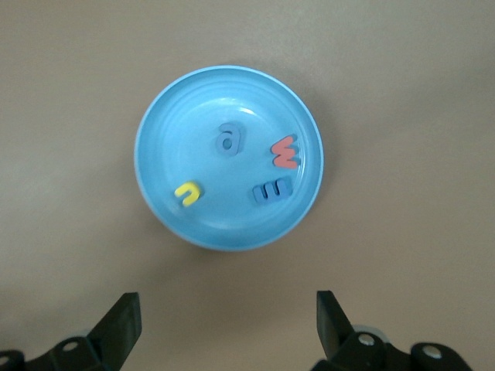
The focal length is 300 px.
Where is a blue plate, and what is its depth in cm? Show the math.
Location: (229, 191)
Edge pixels: (134, 158), (322, 158)
Size in pixels = 322 - 134 = 188 px
True size ≈ 19.6 cm
Distance from the camera = focal length · true size / size in pixels = 300 · 19.6 / 188 = 31.3 cm
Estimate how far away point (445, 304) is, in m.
0.384
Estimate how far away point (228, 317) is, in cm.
40.0
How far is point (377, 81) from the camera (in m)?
0.307
